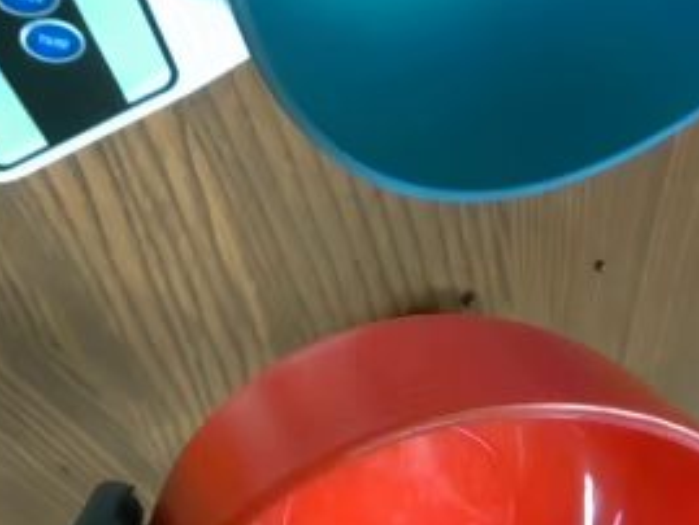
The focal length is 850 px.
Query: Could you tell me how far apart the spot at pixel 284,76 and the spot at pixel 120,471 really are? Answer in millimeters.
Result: Straight line: 270 millimeters.
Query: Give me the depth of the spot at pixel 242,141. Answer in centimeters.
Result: About 27.4 centimeters from the camera.
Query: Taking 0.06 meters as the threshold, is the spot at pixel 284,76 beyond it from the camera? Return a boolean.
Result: True
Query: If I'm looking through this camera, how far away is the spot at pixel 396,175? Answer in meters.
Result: About 0.158 meters.
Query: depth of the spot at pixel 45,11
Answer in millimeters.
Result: Approximately 184 millimeters.
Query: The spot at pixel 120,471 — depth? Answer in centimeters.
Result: The camera is 35.9 centimeters from the spot at pixel 120,471.
